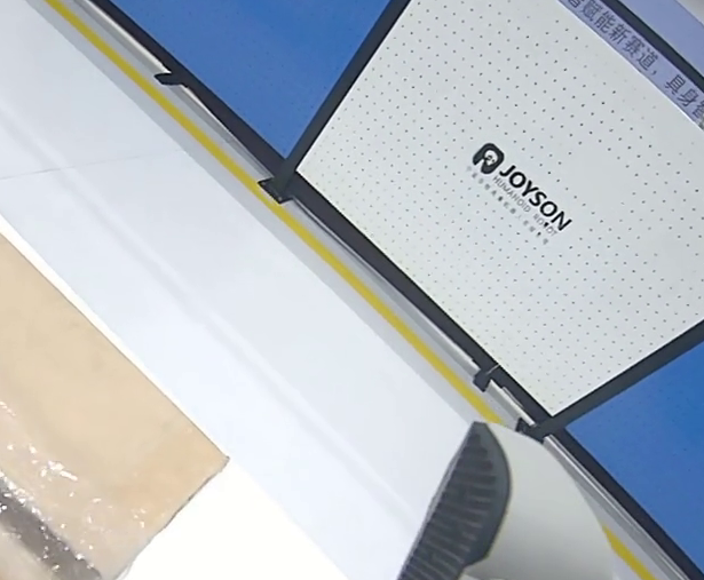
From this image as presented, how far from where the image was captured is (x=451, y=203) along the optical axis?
2.230 meters

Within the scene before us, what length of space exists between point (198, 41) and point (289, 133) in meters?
0.529

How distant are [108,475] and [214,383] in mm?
1243

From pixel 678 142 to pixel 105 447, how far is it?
215.7 centimetres

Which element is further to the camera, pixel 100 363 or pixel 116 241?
pixel 116 241

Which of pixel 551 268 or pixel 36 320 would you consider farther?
pixel 551 268

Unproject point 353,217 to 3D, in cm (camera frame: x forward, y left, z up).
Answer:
(233.5, 0.8, 25.9)

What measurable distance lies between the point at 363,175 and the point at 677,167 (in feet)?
3.218

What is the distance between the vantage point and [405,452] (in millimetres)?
1731

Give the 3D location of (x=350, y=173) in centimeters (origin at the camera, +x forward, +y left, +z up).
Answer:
(230.1, 1.8, 42.4)

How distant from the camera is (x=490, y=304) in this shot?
7.436ft

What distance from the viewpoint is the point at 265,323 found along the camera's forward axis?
68.05 inches

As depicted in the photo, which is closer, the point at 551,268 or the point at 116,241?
the point at 116,241

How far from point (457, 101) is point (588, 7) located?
0.458m

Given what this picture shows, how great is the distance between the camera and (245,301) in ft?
5.716

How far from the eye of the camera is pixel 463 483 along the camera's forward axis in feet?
0.306

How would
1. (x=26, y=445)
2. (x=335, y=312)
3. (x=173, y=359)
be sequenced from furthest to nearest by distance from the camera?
(x=335, y=312), (x=173, y=359), (x=26, y=445)

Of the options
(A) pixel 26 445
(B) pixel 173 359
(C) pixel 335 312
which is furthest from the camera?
(C) pixel 335 312

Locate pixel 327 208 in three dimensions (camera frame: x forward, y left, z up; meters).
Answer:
(2.356, 0.107, 0.302)

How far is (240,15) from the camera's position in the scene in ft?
7.406

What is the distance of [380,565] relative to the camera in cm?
135.8

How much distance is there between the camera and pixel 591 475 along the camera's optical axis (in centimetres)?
225.4

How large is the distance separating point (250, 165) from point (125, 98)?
1.827 ft
